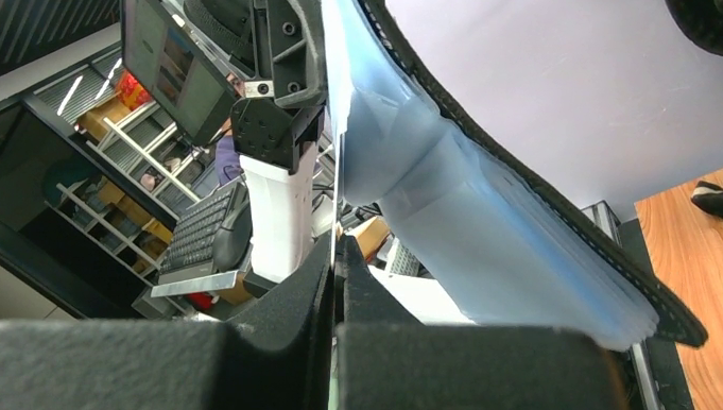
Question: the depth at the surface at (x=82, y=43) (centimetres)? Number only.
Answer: 443.4

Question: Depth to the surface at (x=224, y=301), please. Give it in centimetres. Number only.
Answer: 463.9

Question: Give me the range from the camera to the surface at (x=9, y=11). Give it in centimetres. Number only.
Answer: 334.3

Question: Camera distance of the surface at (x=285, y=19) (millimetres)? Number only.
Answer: 219

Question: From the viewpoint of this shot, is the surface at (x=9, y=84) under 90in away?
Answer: no

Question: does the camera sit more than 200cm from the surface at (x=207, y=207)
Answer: no

